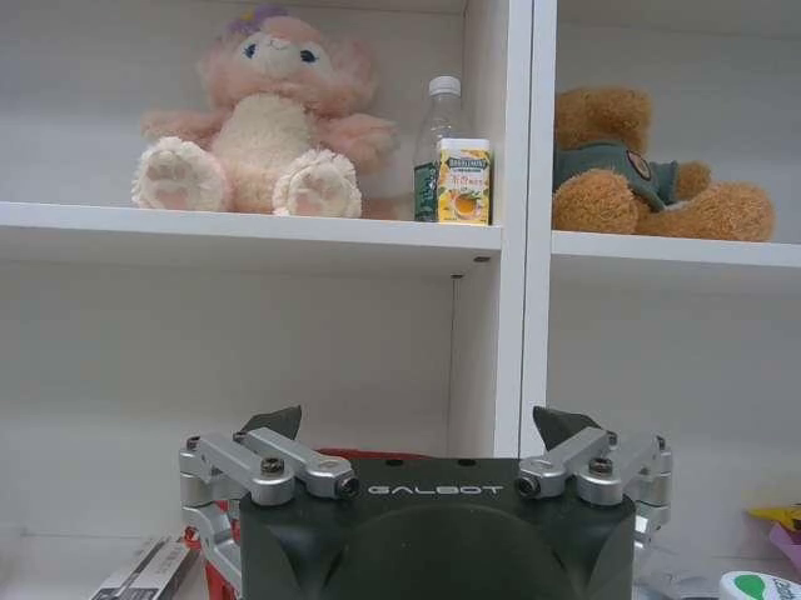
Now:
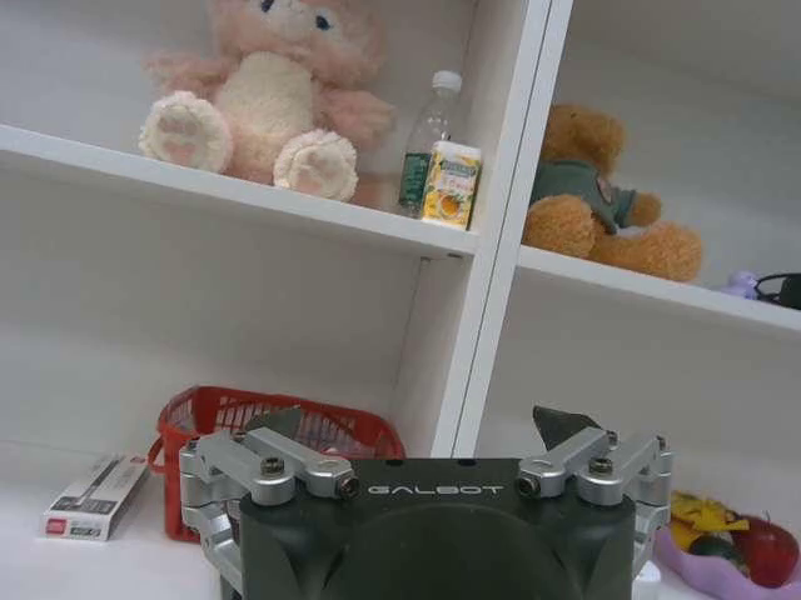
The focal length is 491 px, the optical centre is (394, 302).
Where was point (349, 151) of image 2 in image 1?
[347, 167]
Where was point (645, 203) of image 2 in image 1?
[690, 170]
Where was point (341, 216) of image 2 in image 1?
[347, 233]
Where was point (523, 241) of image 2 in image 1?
[555, 228]
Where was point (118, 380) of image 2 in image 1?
[158, 455]
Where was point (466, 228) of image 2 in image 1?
[487, 224]
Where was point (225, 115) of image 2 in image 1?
[221, 159]
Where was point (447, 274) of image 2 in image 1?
[479, 282]
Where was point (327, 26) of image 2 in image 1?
[313, 59]
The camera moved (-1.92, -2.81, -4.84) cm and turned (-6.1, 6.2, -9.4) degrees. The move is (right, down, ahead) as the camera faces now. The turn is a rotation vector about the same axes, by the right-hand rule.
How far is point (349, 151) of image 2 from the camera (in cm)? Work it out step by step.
Match in image 1: (347, 167)
Lens distortion: small
Corrected for the turn = (347, 167) rotated by (6.1, -6.2, 9.4) degrees = (319, 96)
Shift in y = 96 - 151 = -55 px
Pixels from centre = 96 - 302 = -206 px
Depth = (focal length * move down - pixels from centre * move ahead) / shift = (491 * (-2.81) - (-206) * (-4.84)) / (-55) = (-1379.71 - 997.04) / (-55) = -2376.75 / (-55) = 43.2 cm
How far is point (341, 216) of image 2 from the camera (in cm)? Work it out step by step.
Match in image 1: (347, 233)
Lens distortion: small
Corrected for the turn = (347, 233) rotated by (6.1, -6.2, 9.4) degrees = (308, 166)
Shift in y = 166 - 216 = -50 px
Pixels from centre = 166 - 302 = -136 px
Depth = (focal length * move down - pixels from centre * move ahead) / shift = (491 * (-2.81) - (-136) * (-4.84)) / (-50) = (-1379.71 - 658.24) / (-50) = -2037.95 / (-50) = 40.8 cm
